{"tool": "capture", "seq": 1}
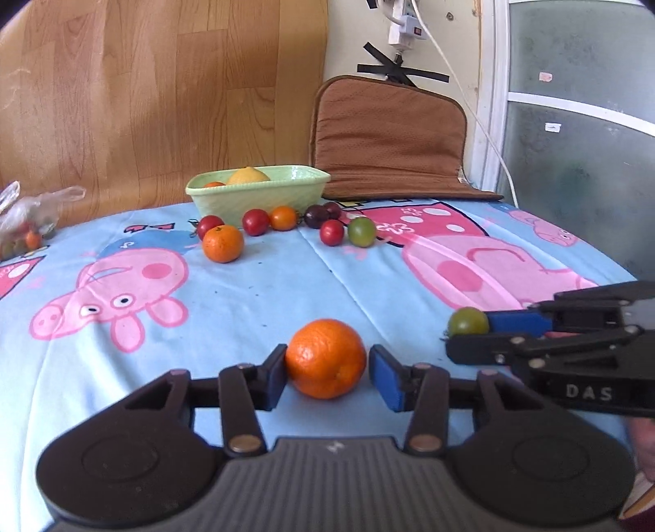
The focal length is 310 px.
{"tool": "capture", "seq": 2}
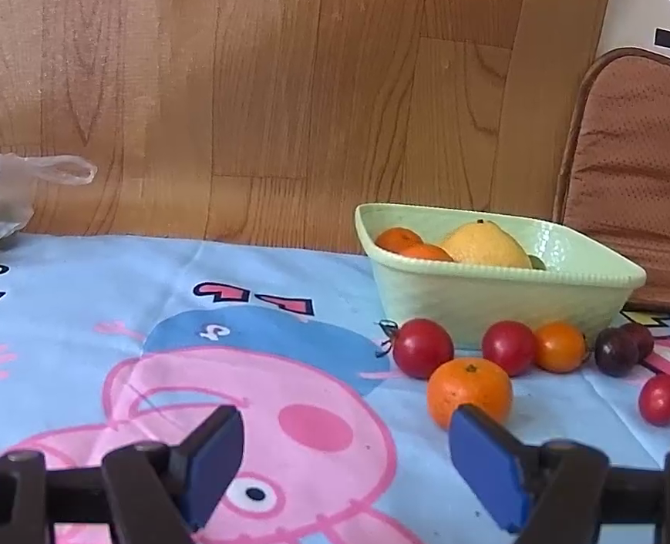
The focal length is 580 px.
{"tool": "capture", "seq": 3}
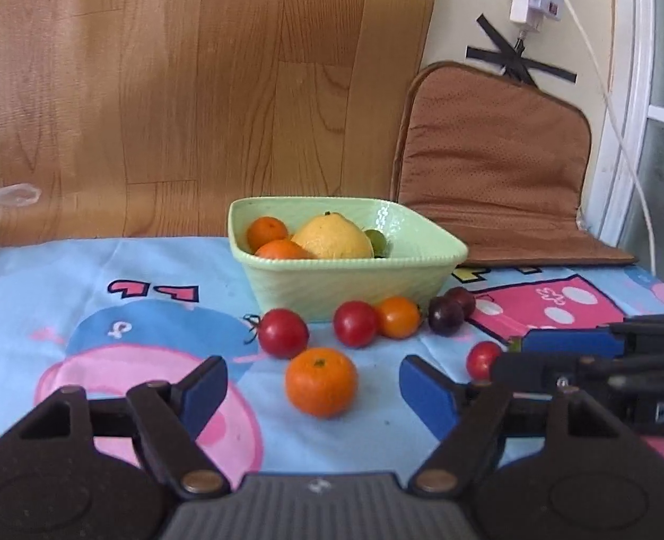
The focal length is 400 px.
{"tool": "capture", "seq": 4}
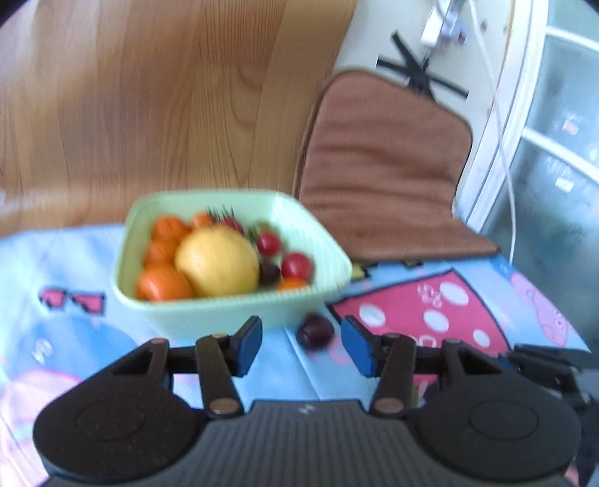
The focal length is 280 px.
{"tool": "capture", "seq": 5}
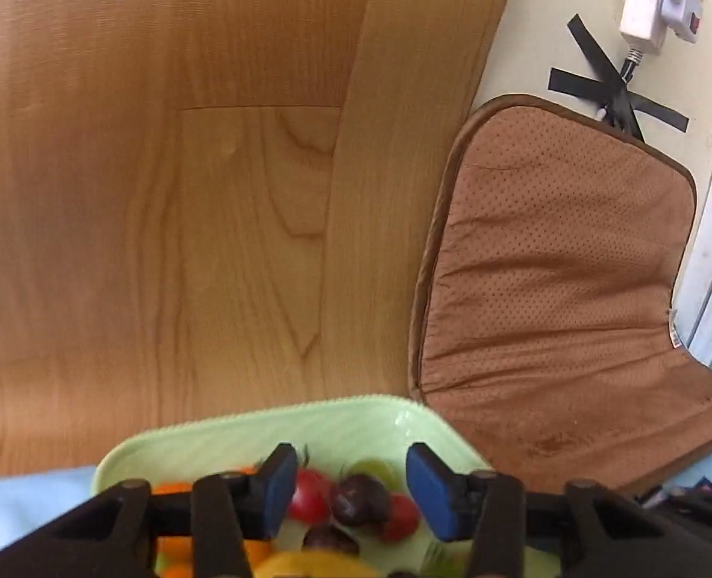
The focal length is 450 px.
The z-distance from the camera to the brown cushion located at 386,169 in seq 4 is 43 cm.
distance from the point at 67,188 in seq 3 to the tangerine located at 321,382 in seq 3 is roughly 40 cm
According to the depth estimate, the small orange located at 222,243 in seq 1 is 24 cm from the camera.
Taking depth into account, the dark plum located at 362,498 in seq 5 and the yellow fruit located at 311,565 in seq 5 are 6 cm apart.
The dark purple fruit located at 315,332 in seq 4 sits 19 cm from the camera.
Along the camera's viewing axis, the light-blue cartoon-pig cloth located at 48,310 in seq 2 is 31 cm out.
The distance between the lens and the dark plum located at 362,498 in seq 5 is 18 cm.
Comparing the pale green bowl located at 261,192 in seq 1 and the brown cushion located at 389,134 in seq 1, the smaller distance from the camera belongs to the pale green bowl.
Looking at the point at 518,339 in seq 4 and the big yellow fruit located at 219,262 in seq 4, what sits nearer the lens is the big yellow fruit located at 219,262 in seq 4.
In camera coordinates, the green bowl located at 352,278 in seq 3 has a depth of 25 cm.
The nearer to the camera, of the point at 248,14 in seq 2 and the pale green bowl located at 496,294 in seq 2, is the pale green bowl located at 496,294 in seq 2.
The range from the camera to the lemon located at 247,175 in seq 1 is 33 cm.
